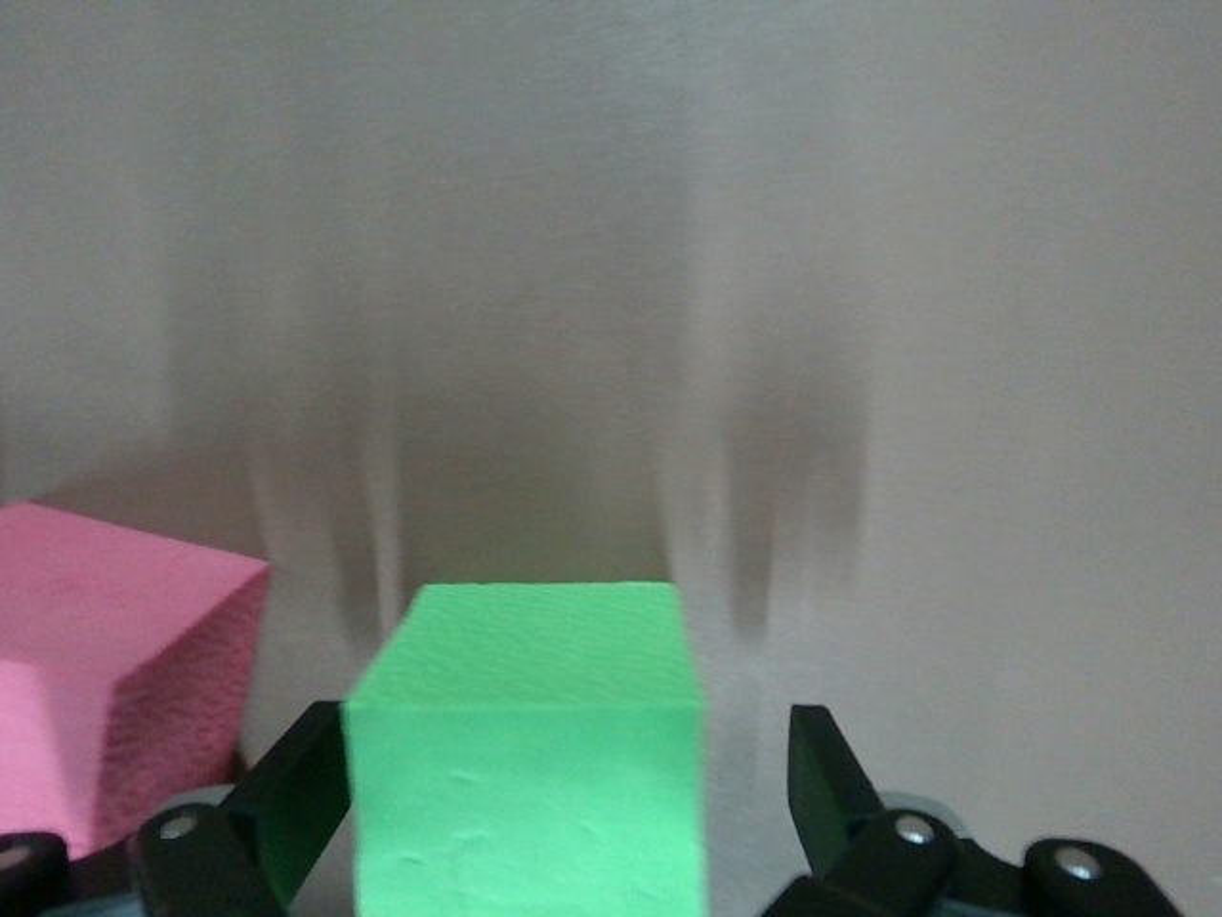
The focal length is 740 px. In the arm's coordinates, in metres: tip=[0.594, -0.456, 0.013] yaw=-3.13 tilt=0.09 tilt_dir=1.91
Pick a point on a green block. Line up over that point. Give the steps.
Green block: at (526, 765)
Spot straight below the gripper: (570, 746)
Error right in the image ≈ -0.005 m
Error up in the image ≈ 0.024 m (measured in the arm's xy plane; from this camera angle, the point appears below the landing spot)
Image right, in the arm's axes = (cos(yaw), sin(yaw)) = (cos(-3.13), sin(-3.13)) = (-1.000, -0.012)
Image up, in the arm's axes = (-sin(yaw), cos(yaw)) = (0.012, -1.000)
Move = error right × image right + error up × image up = -0.005 × (-1.000, -0.012) + 0.024 × (0.012, -1.000) = (0.005, -0.024) m
Goal = tip + move = (0.594, -0.456) + (0.005, -0.024) = (0.599, -0.480) m
Distance to move = √(0.005² + (-0.024)²) = 0.025 m
Lined up already (within 0.02 m)? 0.025 ≥ 0.02, so no
